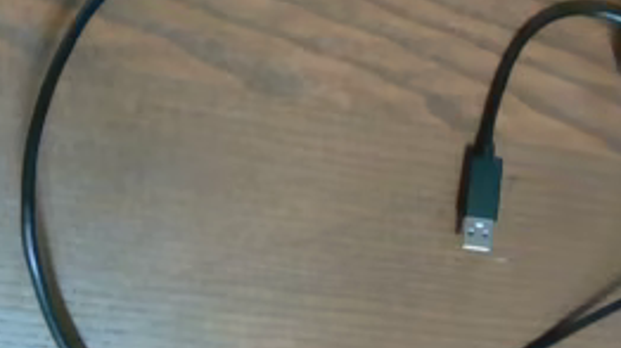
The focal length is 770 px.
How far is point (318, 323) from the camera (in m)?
0.32
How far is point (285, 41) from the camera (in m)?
0.30
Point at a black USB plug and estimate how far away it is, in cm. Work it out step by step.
Pixel: (482, 164)
Opposite edges: (481, 150), (481, 252)
Size in pixels = 252 - 150 = 102 px
Physical size ~ 4.4 cm
Depth = focal length * physical size / size in pixels = 770 * 4.4 / 102 = 33.2 cm
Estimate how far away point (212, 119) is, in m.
0.29
